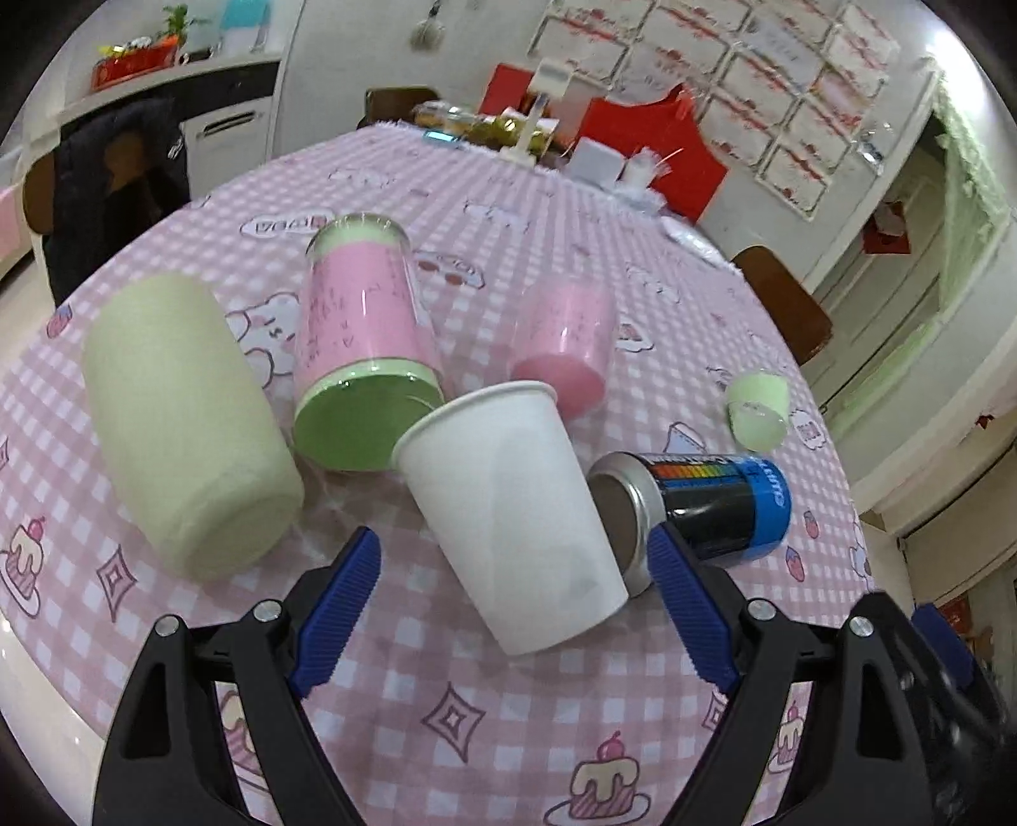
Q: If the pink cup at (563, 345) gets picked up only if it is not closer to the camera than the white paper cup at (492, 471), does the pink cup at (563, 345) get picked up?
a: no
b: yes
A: b
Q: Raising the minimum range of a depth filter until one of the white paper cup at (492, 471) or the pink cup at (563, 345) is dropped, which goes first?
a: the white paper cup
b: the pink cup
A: a
